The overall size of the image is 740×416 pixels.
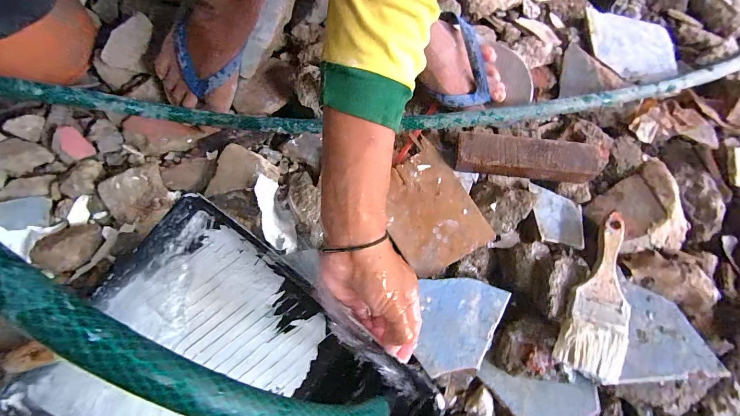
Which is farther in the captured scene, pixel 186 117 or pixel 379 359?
pixel 186 117

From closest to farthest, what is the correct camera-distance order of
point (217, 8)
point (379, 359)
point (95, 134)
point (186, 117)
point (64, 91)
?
point (379, 359) → point (64, 91) → point (217, 8) → point (186, 117) → point (95, 134)

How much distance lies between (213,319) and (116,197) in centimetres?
21.6

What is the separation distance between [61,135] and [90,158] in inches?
1.95

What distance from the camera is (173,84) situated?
0.442 meters

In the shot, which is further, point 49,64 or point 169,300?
point 49,64

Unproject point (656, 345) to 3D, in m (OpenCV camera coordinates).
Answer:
(0.317, 0.152, 0.375)

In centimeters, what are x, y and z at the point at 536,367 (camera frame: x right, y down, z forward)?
(18.7, 17.9, 37.9)

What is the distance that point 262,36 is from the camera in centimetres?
48.5

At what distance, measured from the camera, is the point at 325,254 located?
0.290 meters

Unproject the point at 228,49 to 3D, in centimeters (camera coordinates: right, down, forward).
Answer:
(-17.5, -19.7, 42.0)

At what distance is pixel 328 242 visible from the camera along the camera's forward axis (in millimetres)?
287

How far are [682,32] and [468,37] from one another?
1.274ft

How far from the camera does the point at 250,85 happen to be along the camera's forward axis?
500 millimetres

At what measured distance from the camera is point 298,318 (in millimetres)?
374

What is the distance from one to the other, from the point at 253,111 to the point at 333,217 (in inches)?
11.51

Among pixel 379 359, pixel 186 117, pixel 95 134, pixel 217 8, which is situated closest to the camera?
pixel 379 359

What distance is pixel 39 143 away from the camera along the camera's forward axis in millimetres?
462

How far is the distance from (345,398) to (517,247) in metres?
0.277

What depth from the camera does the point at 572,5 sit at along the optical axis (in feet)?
1.881

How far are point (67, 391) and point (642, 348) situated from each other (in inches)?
24.43

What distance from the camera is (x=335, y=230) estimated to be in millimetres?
285
